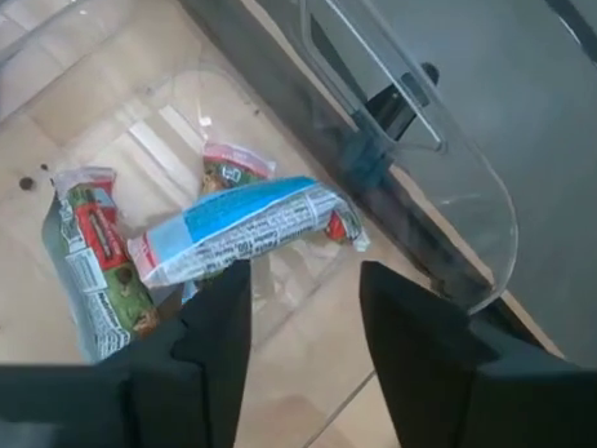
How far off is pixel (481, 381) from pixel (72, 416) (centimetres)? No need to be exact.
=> About 5 centimetres.
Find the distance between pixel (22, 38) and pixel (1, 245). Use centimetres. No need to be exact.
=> Best guess: 11 centimetres.
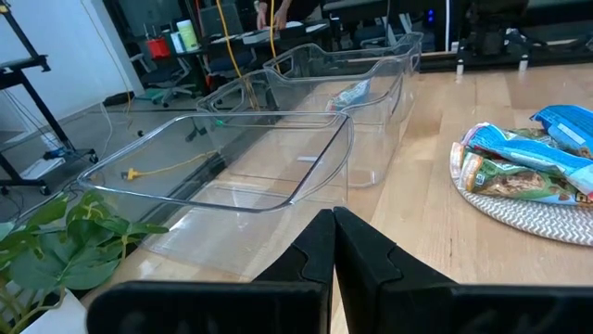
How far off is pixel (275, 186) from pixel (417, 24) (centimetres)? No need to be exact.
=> About 82 centimetres.
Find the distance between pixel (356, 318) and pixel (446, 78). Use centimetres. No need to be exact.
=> Best guess: 65 centimetres.
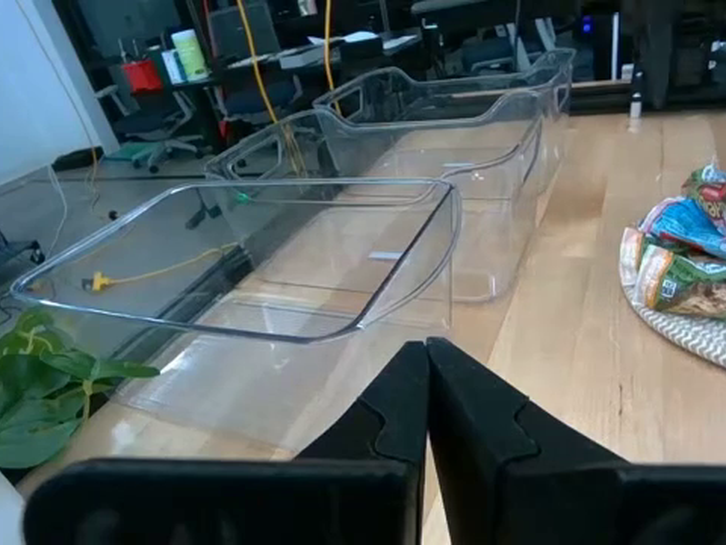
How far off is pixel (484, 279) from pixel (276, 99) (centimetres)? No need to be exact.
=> About 227 centimetres.
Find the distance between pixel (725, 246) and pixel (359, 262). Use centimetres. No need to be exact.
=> Best guess: 27 centimetres.
